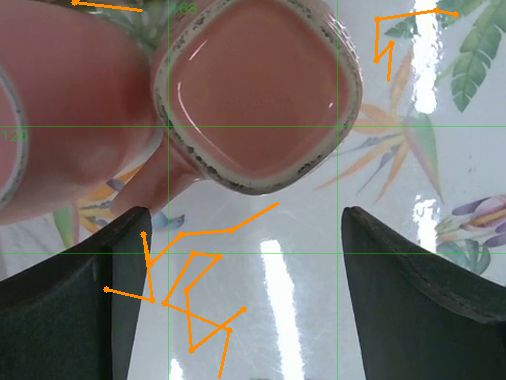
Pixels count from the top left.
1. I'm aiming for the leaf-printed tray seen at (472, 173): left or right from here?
right
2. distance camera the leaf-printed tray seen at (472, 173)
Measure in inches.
9.2 inches
